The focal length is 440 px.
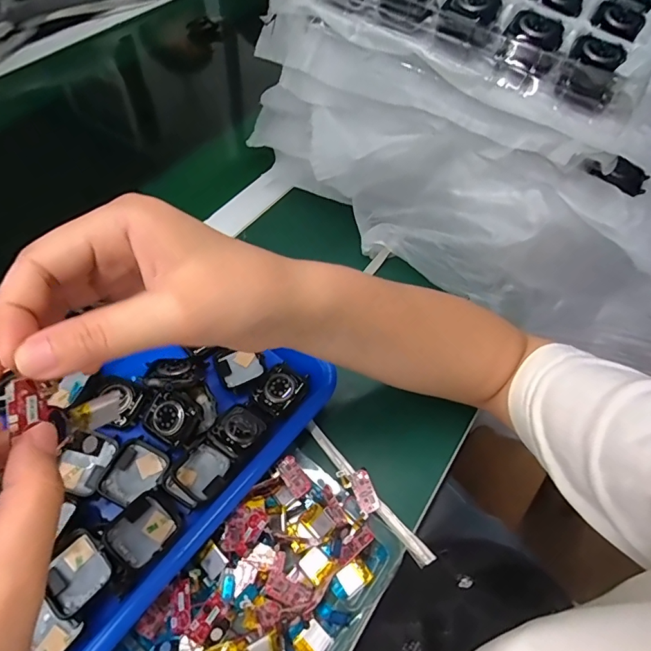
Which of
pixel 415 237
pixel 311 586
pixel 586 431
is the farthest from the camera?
pixel 415 237

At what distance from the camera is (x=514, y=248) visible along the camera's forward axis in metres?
0.369

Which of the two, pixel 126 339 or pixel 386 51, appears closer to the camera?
pixel 126 339

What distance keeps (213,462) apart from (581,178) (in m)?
0.354

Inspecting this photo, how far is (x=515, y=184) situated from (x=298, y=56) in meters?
0.206

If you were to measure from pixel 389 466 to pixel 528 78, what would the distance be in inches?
12.03

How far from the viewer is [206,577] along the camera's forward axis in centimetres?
28.9

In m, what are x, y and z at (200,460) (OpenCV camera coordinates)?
(-0.089, 0.096, 0.314)

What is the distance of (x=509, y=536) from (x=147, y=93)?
1711 millimetres

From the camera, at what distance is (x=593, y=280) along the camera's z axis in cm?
38.3

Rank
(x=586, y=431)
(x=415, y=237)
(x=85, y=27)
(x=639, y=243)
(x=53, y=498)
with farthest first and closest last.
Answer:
(x=85, y=27)
(x=415, y=237)
(x=639, y=243)
(x=586, y=431)
(x=53, y=498)

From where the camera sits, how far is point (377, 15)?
33.7 centimetres

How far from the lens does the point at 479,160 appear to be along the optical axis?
35.9cm

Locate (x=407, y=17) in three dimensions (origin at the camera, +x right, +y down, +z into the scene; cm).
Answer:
(6.1, -23.0, 32.8)

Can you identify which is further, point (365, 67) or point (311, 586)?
point (365, 67)

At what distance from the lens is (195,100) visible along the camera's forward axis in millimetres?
1638

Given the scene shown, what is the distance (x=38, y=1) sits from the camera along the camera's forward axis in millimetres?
630

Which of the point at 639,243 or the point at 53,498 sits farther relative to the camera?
the point at 639,243

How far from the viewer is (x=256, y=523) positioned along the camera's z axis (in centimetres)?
29.5

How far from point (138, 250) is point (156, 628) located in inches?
9.50

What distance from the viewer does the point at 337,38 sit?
34.8cm

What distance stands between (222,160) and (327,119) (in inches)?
11.19

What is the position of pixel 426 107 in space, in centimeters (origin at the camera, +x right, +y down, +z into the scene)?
(7.9, -17.0, 34.3)
